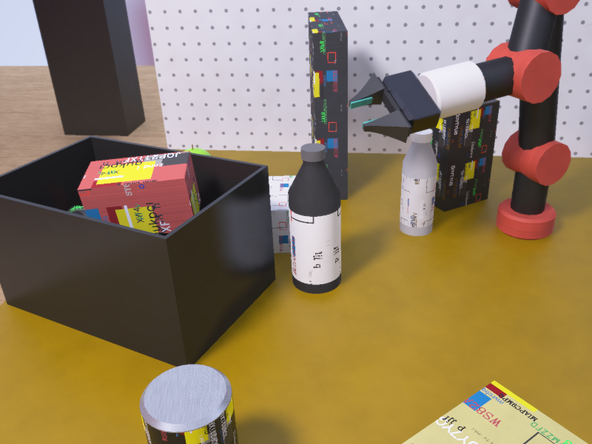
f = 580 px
Work out whether the bottle at (x=418, y=186) or the point at (x=100, y=83) is the more distant one.
A: the bottle at (x=418, y=186)
B: the point at (x=100, y=83)
Answer:
B
Guess how far the box at (x=330, y=91) is from the lens.
A: 0.925 m
B: 1.863 m
Answer:
A
how far between the box at (x=330, y=91) and the bottle at (x=418, y=186)
A: 0.123 m
B: 0.211 m
Answer:
B
Which of the point at (x=332, y=257) and the point at (x=496, y=150) is the camera farther from?
A: the point at (x=332, y=257)
B: the point at (x=496, y=150)
Answer:
B
